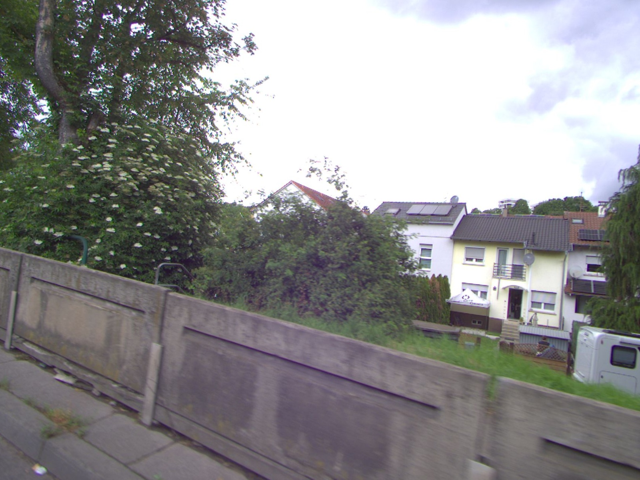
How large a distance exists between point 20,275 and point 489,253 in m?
30.7

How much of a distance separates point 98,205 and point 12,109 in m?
17.3

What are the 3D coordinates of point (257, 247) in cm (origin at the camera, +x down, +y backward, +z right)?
(14, -819, -130)

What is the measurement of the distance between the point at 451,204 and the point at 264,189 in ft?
101

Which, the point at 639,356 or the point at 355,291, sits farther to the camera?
the point at 639,356

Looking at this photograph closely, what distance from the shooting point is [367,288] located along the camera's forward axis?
6.23 meters

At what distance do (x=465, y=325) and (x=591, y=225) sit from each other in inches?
453

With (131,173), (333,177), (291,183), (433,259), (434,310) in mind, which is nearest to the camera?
(333,177)

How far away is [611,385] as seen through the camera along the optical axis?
37.8ft

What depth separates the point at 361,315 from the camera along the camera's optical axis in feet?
18.2

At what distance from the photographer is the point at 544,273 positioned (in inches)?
1081

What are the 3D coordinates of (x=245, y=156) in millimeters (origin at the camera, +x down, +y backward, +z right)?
(-3388, -16805, -3156)

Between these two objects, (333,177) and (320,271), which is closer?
(320,271)

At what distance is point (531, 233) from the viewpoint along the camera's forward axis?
2955 centimetres

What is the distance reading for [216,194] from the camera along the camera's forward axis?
31.8 ft

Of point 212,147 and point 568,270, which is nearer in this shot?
point 212,147

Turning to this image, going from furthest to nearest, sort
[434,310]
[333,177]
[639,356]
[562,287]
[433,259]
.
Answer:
[433,259] → [562,287] → [434,310] → [639,356] → [333,177]

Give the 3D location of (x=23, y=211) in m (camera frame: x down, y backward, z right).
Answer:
(-0.57, -8.22, -6.18)

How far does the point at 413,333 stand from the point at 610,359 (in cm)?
825

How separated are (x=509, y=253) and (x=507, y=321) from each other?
4900 mm

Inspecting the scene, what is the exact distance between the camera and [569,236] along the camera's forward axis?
28032mm

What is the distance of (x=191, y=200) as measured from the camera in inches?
359

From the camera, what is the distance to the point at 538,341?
56.9ft
